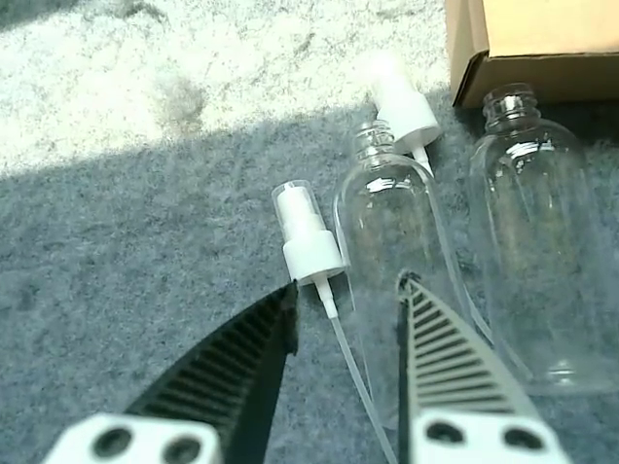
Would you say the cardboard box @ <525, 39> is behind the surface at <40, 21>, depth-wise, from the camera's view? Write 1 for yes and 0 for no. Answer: 0
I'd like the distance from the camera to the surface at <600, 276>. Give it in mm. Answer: 174
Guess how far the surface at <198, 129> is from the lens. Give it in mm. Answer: 209
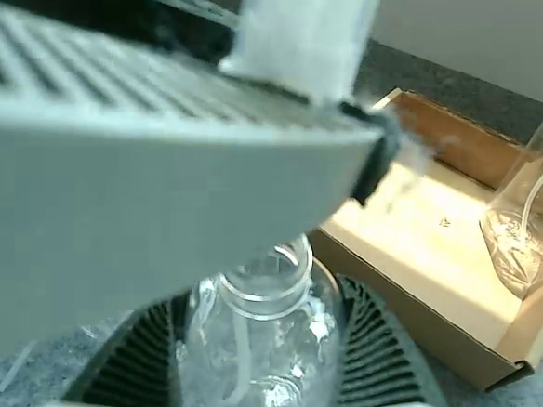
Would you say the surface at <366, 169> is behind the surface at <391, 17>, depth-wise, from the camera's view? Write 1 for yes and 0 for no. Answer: 0
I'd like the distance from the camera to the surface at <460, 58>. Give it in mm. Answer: 409
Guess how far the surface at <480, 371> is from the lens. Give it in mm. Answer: 202
